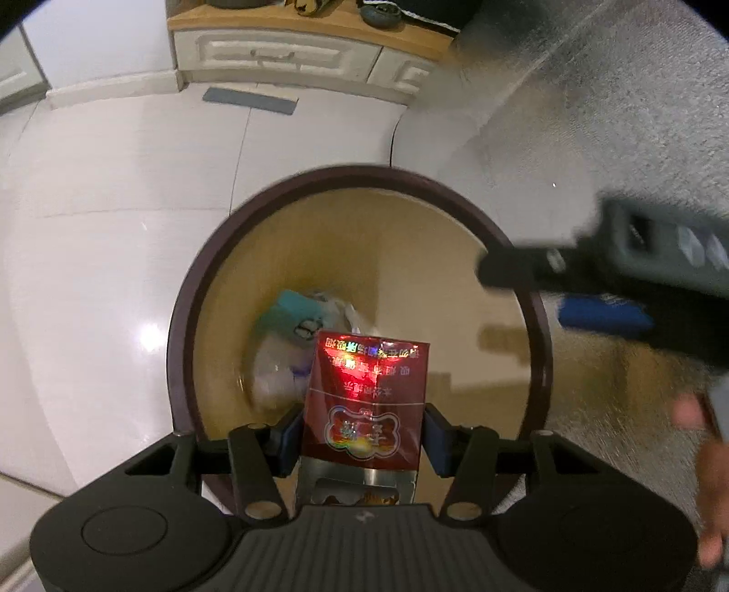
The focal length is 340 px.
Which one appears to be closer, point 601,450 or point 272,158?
point 601,450

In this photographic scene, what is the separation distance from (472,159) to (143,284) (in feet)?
2.09

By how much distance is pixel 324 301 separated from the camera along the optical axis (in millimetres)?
356

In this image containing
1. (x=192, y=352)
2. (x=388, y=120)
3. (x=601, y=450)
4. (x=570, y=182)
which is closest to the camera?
(x=192, y=352)

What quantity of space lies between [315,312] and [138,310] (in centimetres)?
45.7

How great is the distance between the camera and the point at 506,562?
0.146 ft

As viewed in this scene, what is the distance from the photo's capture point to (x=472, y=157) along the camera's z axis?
42.0cm

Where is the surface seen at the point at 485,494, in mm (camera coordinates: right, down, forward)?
(26, 35, 65)

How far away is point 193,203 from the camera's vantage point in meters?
0.62

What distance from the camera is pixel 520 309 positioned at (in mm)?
229

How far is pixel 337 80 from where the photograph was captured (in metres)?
0.68

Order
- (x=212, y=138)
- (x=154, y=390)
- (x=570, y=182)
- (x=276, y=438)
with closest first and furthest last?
(x=276, y=438) → (x=570, y=182) → (x=154, y=390) → (x=212, y=138)

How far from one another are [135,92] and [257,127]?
15.21 inches

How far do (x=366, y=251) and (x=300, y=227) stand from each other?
80mm

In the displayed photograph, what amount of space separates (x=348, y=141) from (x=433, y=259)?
2.026 feet

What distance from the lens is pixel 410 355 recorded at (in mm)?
134

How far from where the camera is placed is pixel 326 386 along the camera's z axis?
0.13 meters

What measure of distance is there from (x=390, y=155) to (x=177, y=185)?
499mm

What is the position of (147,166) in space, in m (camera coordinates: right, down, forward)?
(-0.492, -0.379, 0.586)

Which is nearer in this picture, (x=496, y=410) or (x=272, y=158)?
(x=496, y=410)

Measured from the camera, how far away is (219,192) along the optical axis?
635mm

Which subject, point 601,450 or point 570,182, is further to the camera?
point 570,182

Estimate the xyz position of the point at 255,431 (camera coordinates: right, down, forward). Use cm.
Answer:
(-3.3, 3.0, 9.7)
